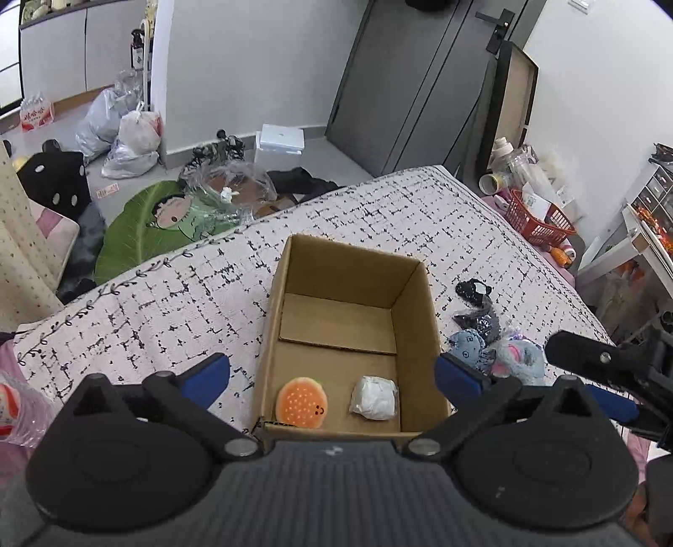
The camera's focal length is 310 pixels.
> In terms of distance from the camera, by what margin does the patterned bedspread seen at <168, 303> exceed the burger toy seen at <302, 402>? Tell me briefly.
Approximately 5.5 centimeters.
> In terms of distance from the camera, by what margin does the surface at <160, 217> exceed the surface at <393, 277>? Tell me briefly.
Approximately 59.9 centimeters.
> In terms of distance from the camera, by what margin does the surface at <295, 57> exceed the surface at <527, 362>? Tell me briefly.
Approximately 78.4 centimeters.
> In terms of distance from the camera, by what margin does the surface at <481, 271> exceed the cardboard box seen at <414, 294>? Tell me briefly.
Approximately 16.6 centimeters.
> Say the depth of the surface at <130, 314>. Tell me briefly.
29.1 centimeters, roughly.
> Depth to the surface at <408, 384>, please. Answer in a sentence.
I'd say 30.8 centimeters.
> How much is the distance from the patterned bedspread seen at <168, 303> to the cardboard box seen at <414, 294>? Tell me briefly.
Straight line: 27.6 centimeters.
